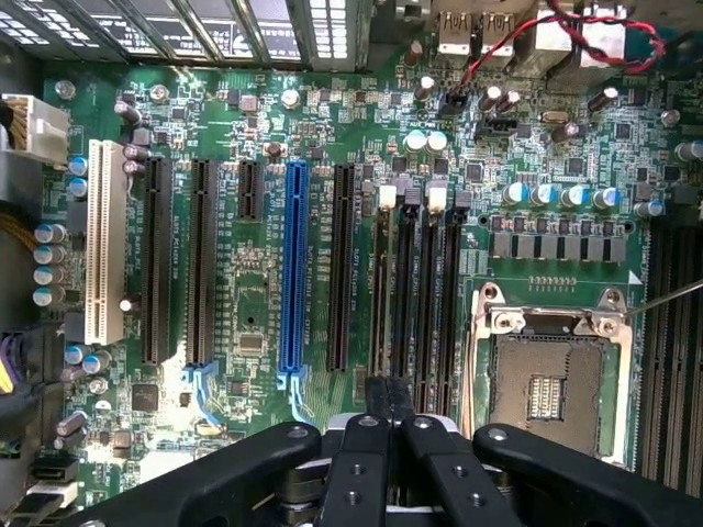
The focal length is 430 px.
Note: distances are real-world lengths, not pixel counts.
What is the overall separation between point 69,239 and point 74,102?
2.38 inches

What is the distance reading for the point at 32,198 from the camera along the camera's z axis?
0.186 m

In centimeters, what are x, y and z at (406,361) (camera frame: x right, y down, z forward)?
(2.5, 4.1, 19.2)

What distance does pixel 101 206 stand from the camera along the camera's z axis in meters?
0.178

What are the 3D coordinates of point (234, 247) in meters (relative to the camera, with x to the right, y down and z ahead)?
(-0.052, -0.009, 0.192)

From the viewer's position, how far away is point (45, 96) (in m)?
0.188

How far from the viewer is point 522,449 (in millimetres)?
96

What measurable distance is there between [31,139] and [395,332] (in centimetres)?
16.6

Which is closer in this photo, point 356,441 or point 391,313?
point 356,441

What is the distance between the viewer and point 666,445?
196 mm

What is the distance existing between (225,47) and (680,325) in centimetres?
24.0

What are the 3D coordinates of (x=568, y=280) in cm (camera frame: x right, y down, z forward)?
(9.9, 0.5, 19.4)

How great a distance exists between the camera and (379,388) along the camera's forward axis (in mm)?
146

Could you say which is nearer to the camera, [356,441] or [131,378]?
[356,441]

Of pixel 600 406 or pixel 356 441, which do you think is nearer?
pixel 356 441

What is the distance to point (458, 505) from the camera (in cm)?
7.4

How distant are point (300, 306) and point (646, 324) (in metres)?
0.158

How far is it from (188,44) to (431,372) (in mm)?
181

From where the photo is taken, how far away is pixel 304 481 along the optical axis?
0.098 metres

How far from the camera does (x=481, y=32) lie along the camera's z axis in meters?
0.176

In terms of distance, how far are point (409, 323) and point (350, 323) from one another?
0.085ft
